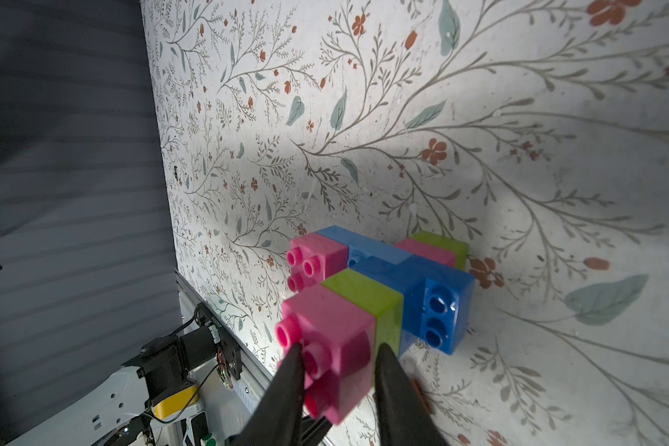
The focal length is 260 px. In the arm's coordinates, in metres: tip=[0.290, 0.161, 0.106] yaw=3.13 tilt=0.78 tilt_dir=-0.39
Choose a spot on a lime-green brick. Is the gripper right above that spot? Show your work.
Lime-green brick: at (356, 287)
Where the gripper would land: (345, 357)
Error right in the image: about -0.010 m (as if seen from straight overhead; perspective puts the point's pixel right of the landing spot)
Error up in the image: about 0.016 m
Image right, in the arm's axes = (cos(yaw), sin(yaw)) = (cos(3.13), sin(3.13)) = (-1.000, 0.012)
Image up, in the arm's axes = (-sin(yaw), cos(yaw)) = (-0.012, -1.000)
Move = error right * image right + error up * image up = -0.010 * (-1.000, 0.012) + 0.016 * (-0.012, -1.000) = (0.010, -0.016) m
Goal = tip + move = (0.290, 0.161) + (0.010, -0.016) = (0.300, 0.145) m
Length of the move = sqrt(0.010^2 + (-0.016)^2) = 0.019 m
Lined up (within 0.02 m)? 0.019 < 0.02, so yes
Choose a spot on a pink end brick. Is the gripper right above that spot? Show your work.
Pink end brick: at (322, 323)
Where the gripper would land: (345, 357)
Error right in the image: about -0.004 m
Error up in the image: about 0.014 m
Image right, in the arm's axes = (cos(yaw), sin(yaw)) = (cos(3.13), sin(3.13)) = (-1.000, 0.012)
Image up, in the arm's axes = (-sin(yaw), cos(yaw)) = (-0.012, -1.000)
Move = error right * image right + error up * image up = -0.004 * (-1.000, 0.012) + 0.014 * (-0.012, -1.000) = (0.004, -0.014) m
Goal = tip + move = (0.290, 0.161) + (0.004, -0.014) = (0.294, 0.147) m
Length of the move = sqrt(0.004^2 + (-0.014)^2) = 0.015 m
Lined up (within 0.02 m)? 0.015 < 0.02, so yes
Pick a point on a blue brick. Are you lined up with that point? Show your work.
Blue brick: at (338, 236)
Where the gripper would land: (345, 357)
Error right in the image: about -0.053 m
Error up in the image: about 0.020 m
Image right, in the arm's axes = (cos(yaw), sin(yaw)) = (cos(3.13), sin(3.13)) = (-1.000, 0.012)
Image up, in the arm's axes = (-sin(yaw), cos(yaw)) = (-0.012, -1.000)
Move = error right * image right + error up * image up = -0.053 * (-1.000, 0.012) + 0.020 * (-0.012, -1.000) = (0.053, -0.021) m
Goal = tip + move = (0.290, 0.161) + (0.053, -0.021) = (0.343, 0.140) m
Length of the move = sqrt(0.053^2 + (-0.021)^2) = 0.057 m
Lined up (within 0.02 m)? 0.057 >= 0.02, so no
